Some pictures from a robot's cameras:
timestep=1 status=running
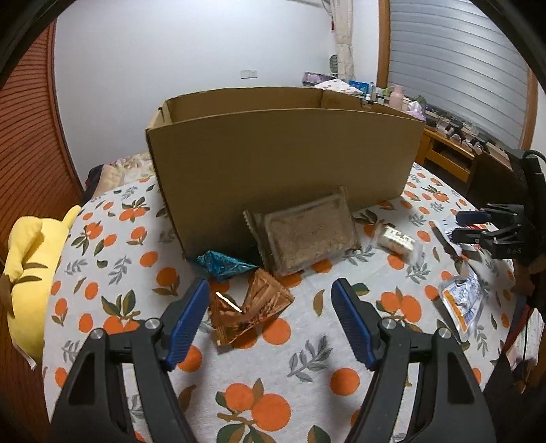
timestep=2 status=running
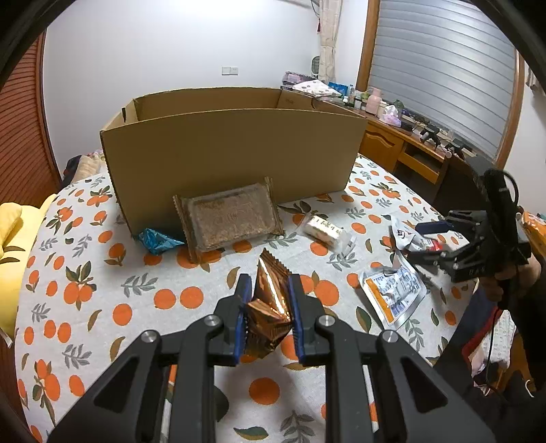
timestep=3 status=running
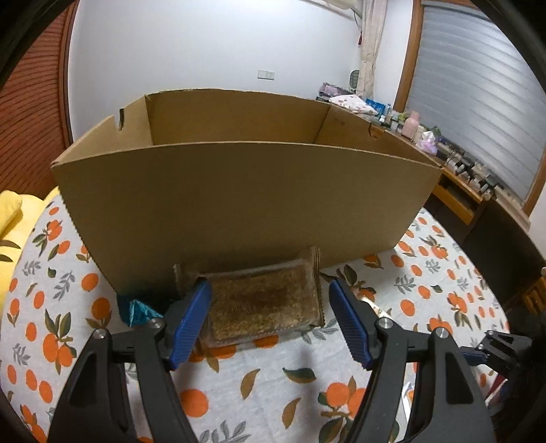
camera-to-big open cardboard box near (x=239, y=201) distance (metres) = 0.104
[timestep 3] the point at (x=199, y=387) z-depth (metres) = 0.102
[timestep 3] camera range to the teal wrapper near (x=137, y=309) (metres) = 0.114
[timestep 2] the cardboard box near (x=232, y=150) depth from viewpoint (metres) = 0.182
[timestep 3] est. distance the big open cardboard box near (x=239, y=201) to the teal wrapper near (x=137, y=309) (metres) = 0.103
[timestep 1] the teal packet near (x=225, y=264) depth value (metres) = 0.162
